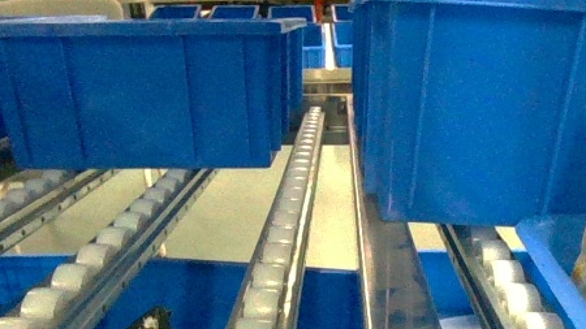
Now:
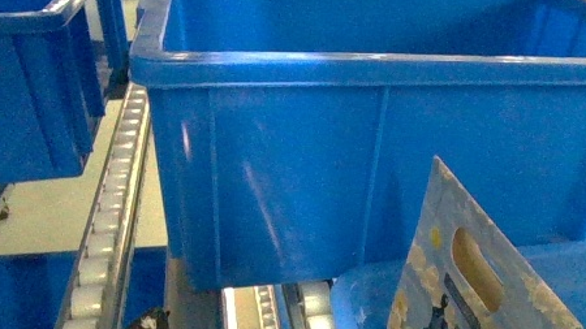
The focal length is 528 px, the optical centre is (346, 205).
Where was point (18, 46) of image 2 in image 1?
[245, 47]
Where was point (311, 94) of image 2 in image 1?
[515, 21]
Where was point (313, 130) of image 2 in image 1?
[512, 58]
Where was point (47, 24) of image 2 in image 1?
[269, 28]
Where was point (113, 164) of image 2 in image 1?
[295, 167]
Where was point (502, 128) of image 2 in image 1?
out of view
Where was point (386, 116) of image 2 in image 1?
[581, 49]
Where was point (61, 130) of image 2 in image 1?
[262, 124]
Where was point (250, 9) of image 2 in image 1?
hidden
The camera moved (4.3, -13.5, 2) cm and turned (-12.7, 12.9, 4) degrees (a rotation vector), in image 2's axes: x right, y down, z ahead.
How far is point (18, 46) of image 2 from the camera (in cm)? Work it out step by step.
Match in image 1: (245, 47)
Lens distortion: small
Corrected for the turn = (245, 47) rotated by (12.7, -12.9, -4) degrees = (78, -98)
Parallax in y = -98 - 46 = -144 px
Pixels from centre = -98 - 205 = -303 px
Depth = (focal length × move down - pixels from centre × move ahead) / parallax = (528 × (-13.5) - (-303) × 2) / (-144) = (-7128 - (-606)) / (-144) = -6522 / (-144) = 45.3 cm
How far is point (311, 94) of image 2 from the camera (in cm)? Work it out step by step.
Match in image 1: (515, 21)
Lens distortion: small
Corrected for the turn = (515, 21) rotated by (12.7, -12.9, -4) degrees = (384, -120)
Parallax in y = -120 - 94 = -214 px
Pixels from centre = -120 - 205 = -325 px
Depth = (focal length × move down - pixels from centre × move ahead) / parallax = (528 × (-13.5) - (-325) × 2) / (-214) = (-7128 - (-650)) / (-214) = -6478 / (-214) = 30.3 cm
